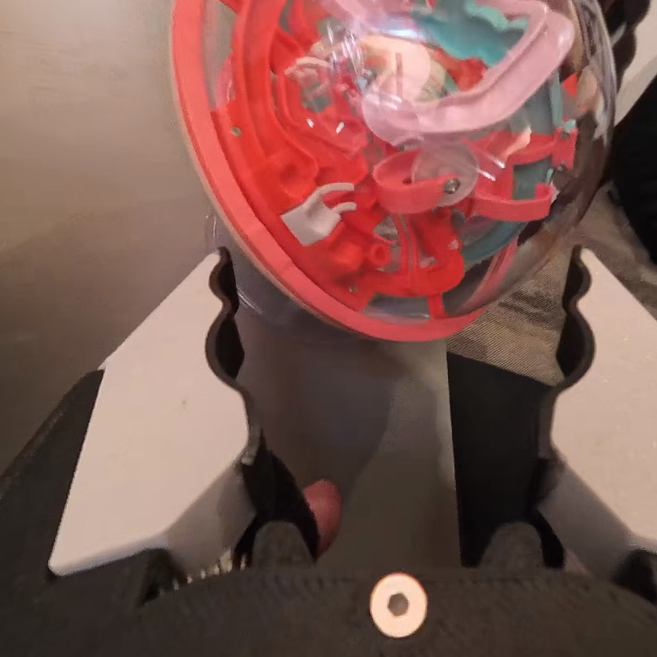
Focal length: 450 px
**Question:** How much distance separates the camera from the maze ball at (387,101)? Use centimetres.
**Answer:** About 11 cm

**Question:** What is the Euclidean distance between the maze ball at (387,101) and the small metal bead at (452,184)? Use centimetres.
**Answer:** About 3 cm

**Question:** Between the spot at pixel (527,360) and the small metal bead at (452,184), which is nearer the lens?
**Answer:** The small metal bead at (452,184)

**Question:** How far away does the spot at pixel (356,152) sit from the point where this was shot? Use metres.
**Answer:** About 0.11 m

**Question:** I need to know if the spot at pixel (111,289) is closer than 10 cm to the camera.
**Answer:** No

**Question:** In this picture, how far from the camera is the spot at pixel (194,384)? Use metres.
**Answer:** About 0.09 m

